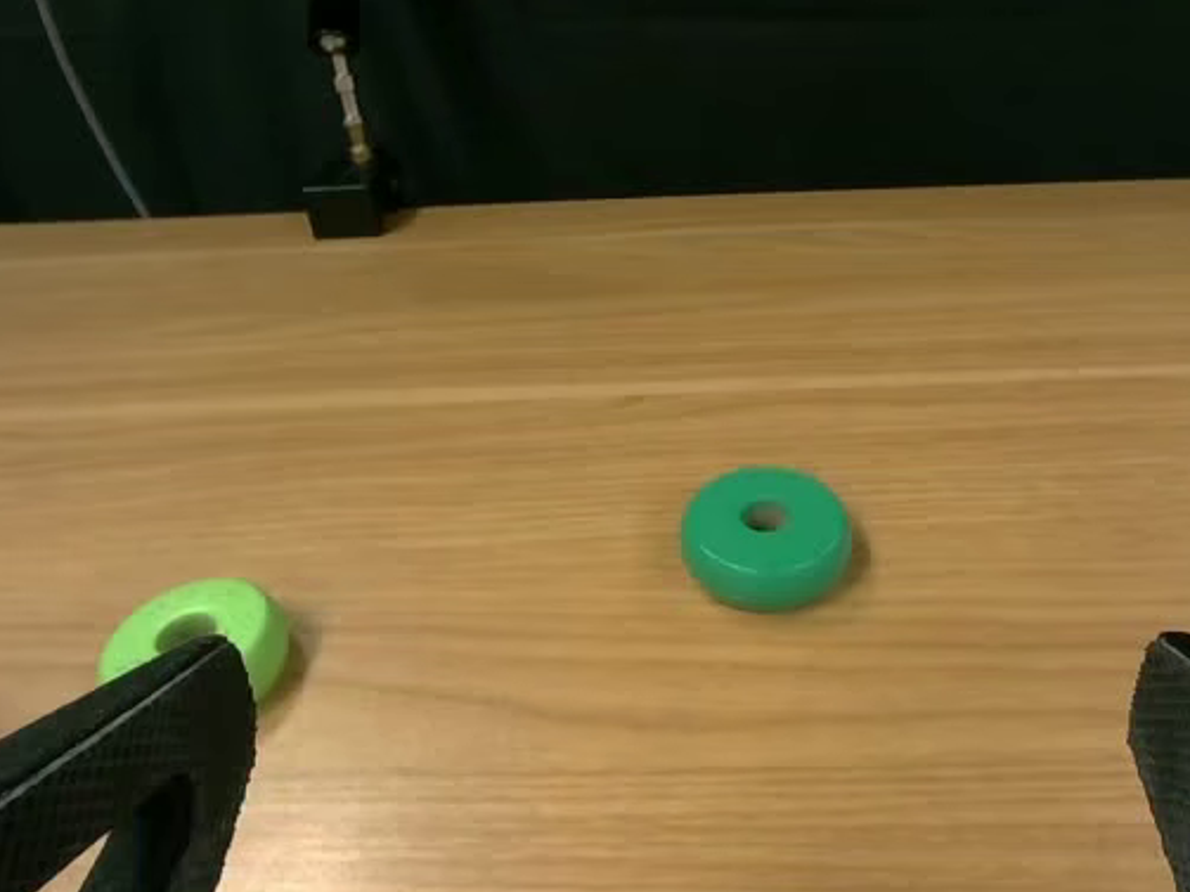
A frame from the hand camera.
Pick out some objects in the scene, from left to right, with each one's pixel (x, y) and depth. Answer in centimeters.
- green ring: [240, 611]; 28.8 cm
- green ring: [758, 538]; 30.7 cm

